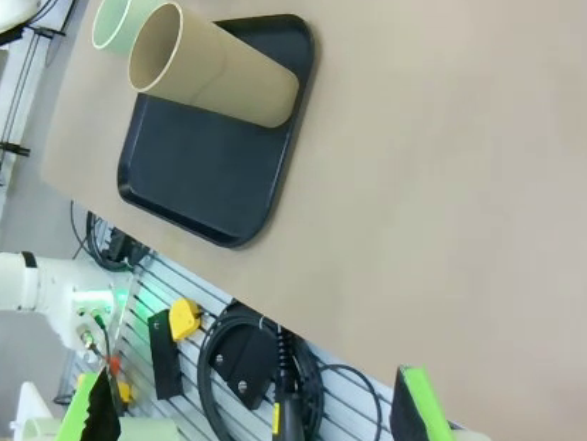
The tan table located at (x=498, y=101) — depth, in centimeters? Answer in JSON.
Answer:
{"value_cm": 37.1}
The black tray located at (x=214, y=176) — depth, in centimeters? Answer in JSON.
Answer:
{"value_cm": 58.7}
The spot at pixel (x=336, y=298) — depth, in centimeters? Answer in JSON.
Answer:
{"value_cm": 44.6}
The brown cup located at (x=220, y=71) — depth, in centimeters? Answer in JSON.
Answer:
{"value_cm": 43.3}
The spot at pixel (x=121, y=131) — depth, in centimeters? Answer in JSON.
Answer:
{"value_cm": 77.4}
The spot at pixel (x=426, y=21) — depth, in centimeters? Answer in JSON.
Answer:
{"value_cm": 42.5}
